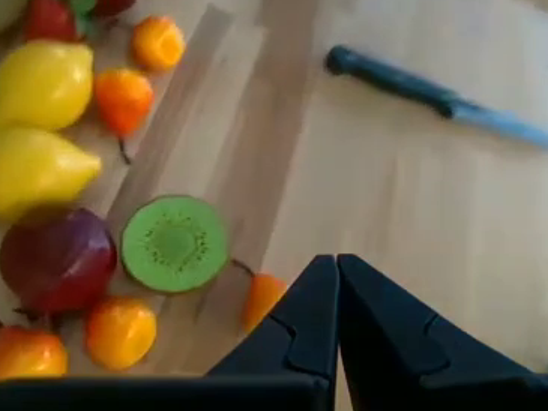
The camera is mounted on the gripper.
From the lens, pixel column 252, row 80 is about 32.1 cm away.
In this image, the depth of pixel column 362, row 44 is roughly 36.3 cm.
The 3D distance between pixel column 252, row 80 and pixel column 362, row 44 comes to 10.0 cm.
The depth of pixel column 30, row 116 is 24.0 cm.
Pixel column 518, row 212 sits 34.9 cm from the camera.
